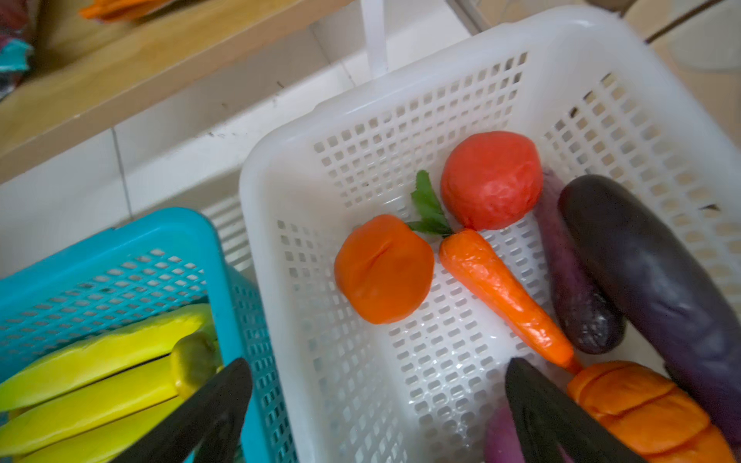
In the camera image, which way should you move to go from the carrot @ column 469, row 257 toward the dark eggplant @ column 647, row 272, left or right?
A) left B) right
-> B
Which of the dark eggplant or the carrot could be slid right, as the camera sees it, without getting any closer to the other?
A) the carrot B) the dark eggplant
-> B
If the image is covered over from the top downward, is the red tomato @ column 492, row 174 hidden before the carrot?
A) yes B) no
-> A
